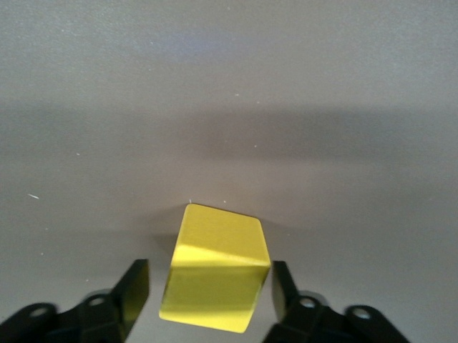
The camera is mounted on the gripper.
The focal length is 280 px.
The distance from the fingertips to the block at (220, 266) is 1.0 in.
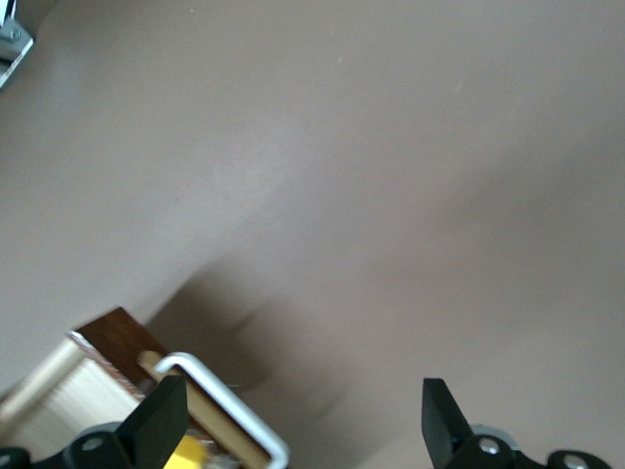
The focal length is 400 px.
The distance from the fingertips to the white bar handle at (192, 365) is 11.4 in.
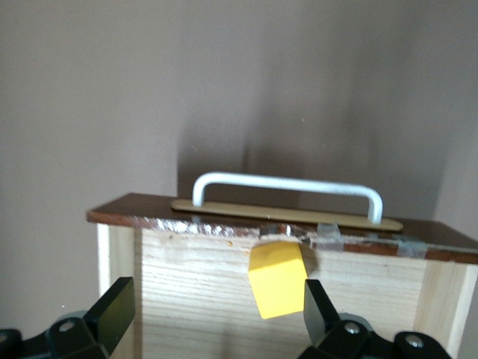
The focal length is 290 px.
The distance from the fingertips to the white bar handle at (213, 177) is 4.6 in.
